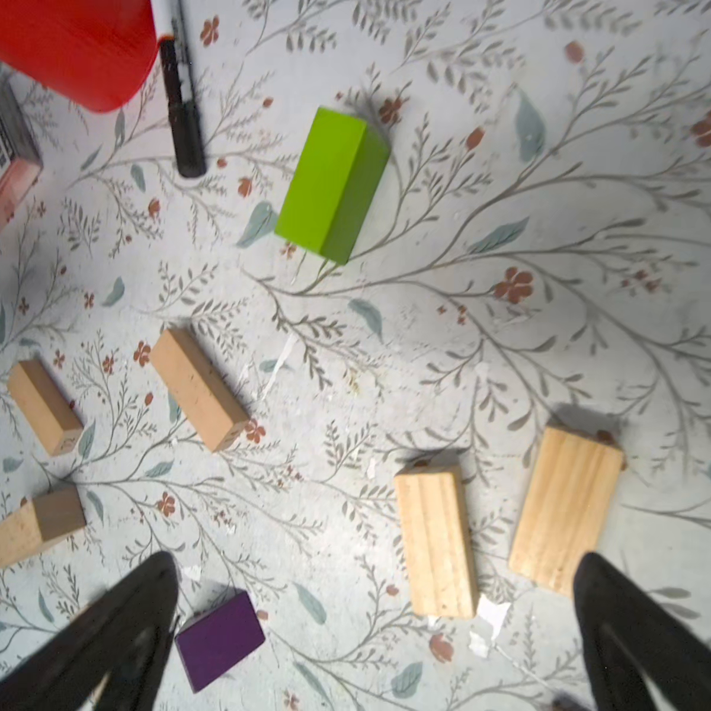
Comparing the purple block near (221, 635) with the pale wood block near (576, 465), the object farther away from the gripper's fingertips is the purple block.
The gripper is, relative to the green block near (343, 159) in this image, on the right.
Vertical direction in the photo, the pale wood block near (576, 465) to the green block near (343, 159): up.
